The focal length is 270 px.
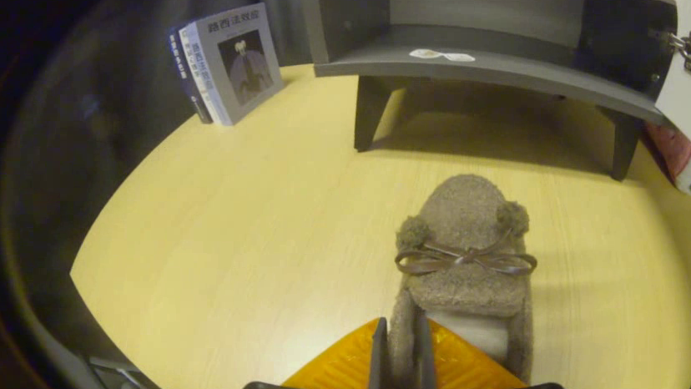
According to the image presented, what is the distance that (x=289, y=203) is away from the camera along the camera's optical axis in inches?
10.96

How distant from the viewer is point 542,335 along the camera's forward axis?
0.459ft

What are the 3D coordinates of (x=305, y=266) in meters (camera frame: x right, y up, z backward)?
(-0.036, -0.069, -0.226)

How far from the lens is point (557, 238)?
192mm

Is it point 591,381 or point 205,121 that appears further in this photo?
point 205,121

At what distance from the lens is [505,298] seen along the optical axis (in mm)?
108

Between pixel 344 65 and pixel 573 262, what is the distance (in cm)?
28.5

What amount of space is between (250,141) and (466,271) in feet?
1.173

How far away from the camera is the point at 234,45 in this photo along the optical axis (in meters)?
0.370

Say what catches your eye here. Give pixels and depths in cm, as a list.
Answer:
- bench (224, 241): 26.1 cm

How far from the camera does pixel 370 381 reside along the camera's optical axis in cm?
7.9

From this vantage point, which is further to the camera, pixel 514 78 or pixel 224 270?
pixel 224 270

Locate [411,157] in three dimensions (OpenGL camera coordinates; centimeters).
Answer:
(7.0, 4.8, -29.3)

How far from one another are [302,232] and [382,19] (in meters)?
0.360

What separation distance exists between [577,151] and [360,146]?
289 mm

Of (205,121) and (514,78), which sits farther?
(205,121)

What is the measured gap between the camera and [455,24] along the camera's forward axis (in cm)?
36.4

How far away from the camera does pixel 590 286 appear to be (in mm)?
151
